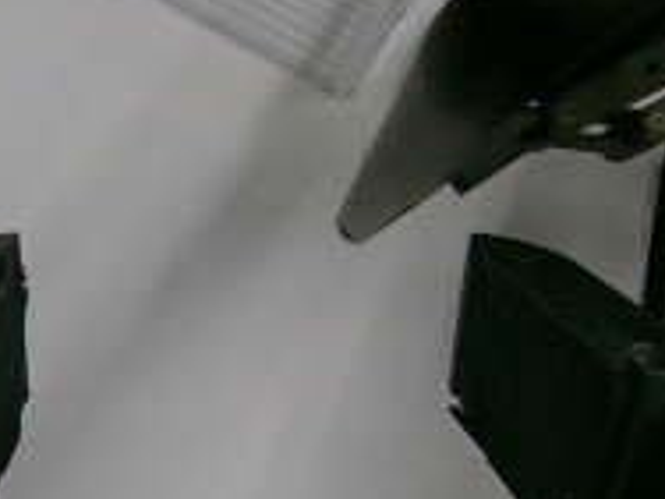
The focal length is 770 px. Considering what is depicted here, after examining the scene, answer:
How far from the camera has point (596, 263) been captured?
13.91 inches

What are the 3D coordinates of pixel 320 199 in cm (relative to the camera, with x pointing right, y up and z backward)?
(-0.6, 2.0, -31.3)

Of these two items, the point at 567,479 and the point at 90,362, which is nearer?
the point at 567,479

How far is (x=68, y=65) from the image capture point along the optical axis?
30.1 centimetres

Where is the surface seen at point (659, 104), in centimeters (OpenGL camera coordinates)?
(7.9, 3.5, -20.8)

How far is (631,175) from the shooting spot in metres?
0.393

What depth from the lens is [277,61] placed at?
0.345 metres

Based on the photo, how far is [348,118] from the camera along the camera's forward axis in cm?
34.3

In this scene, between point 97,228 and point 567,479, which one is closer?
point 567,479

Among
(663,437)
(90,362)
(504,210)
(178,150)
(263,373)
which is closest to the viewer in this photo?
(663,437)

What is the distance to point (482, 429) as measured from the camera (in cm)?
10.1

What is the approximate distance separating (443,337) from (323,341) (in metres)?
0.049

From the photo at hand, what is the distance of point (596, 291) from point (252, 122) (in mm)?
245

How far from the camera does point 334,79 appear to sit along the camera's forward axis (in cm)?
34.9

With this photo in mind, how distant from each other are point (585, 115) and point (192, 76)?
0.171 m

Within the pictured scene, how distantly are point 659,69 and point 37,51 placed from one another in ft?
0.724

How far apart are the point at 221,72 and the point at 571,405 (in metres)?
0.272

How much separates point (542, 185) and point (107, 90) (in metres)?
0.196

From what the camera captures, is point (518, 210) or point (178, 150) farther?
point (518, 210)

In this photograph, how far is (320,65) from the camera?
350 mm

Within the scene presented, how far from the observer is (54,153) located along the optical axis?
0.276 m

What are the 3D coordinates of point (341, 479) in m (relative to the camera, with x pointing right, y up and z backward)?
(0.002, -0.076, -0.254)

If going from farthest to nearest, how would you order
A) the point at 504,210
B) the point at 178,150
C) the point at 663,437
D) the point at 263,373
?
the point at 504,210 → the point at 178,150 → the point at 263,373 → the point at 663,437
